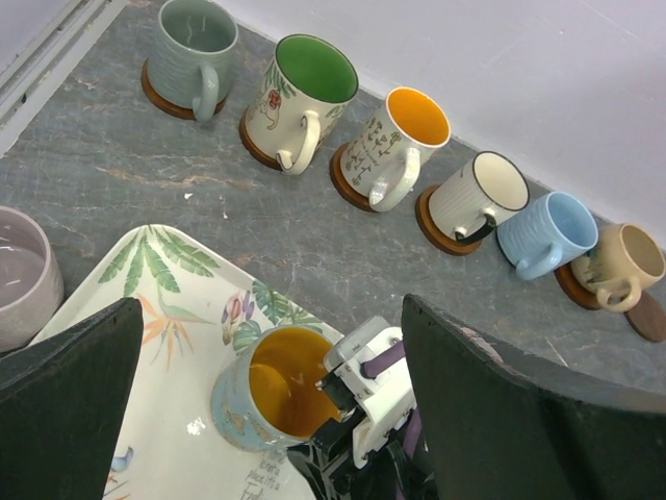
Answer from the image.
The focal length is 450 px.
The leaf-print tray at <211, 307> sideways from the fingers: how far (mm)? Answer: Something like 61 mm left.
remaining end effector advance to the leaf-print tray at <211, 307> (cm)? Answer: Roughly 16.5 cm.
